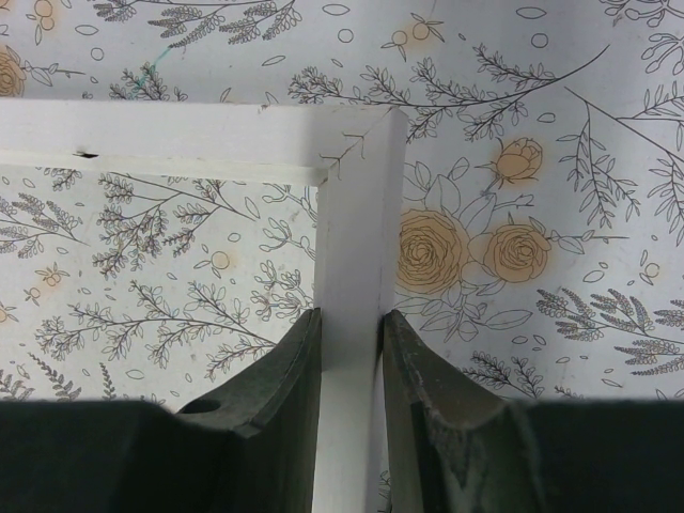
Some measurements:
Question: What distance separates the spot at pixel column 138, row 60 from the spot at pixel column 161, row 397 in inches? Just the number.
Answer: 6.6

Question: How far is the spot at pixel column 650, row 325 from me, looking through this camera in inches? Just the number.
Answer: 7.7

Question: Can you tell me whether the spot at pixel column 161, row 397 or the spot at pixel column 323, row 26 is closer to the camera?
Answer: spot at pixel column 323, row 26

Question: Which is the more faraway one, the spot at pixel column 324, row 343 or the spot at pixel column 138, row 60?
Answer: spot at pixel column 138, row 60

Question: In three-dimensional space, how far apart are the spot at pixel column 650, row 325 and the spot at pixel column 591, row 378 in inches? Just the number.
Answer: 1.4

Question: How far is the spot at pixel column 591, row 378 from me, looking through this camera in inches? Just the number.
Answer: 8.1

